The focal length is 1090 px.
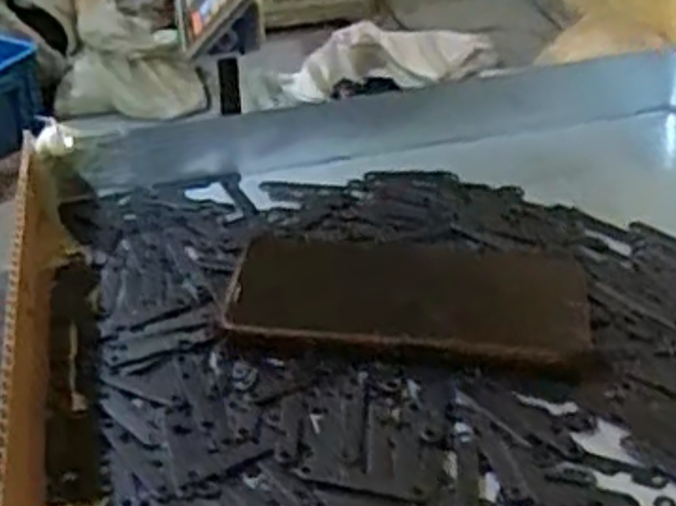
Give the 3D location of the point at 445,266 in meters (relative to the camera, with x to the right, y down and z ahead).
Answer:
(0.052, 0.006, 0.543)

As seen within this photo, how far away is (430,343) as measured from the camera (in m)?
0.491

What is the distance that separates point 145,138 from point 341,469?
0.259 meters

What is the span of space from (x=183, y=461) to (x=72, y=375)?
76mm

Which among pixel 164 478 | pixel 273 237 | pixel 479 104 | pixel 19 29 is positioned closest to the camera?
pixel 164 478

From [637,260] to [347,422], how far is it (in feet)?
0.598

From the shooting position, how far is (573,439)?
46.3cm

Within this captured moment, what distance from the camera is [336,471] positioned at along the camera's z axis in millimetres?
443

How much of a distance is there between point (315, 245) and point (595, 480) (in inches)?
7.37

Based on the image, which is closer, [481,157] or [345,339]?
[345,339]

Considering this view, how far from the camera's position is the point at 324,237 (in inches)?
22.46

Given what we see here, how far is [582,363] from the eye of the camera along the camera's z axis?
48.7 cm

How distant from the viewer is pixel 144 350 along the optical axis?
0.502 metres

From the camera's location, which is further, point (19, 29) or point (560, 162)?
point (19, 29)

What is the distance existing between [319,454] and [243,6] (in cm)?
95.1

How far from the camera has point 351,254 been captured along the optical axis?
1.816 ft

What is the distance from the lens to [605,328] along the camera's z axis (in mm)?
504

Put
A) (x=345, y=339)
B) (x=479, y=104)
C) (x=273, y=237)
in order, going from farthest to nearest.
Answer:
(x=479, y=104) > (x=273, y=237) > (x=345, y=339)

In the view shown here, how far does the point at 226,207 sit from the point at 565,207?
183 millimetres

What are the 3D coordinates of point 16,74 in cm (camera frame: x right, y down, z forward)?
(-67.2, -37.3, 219.6)

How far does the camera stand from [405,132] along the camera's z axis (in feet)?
2.081

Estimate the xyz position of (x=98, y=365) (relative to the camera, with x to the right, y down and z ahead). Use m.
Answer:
(-0.110, 0.052, 0.495)
